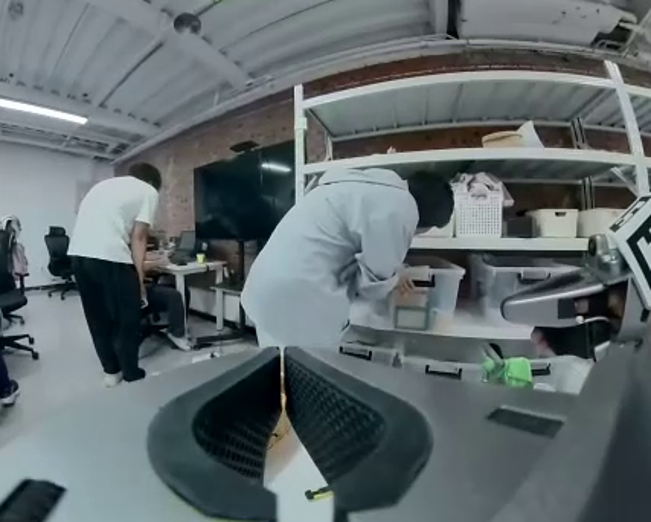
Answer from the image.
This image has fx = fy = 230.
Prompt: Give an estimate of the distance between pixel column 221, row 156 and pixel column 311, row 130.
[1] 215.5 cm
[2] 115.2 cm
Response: 2

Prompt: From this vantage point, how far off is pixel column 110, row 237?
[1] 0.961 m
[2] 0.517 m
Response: 1

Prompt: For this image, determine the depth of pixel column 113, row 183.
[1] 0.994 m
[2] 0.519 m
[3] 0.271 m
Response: 1

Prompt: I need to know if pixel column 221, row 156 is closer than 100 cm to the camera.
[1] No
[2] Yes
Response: 1

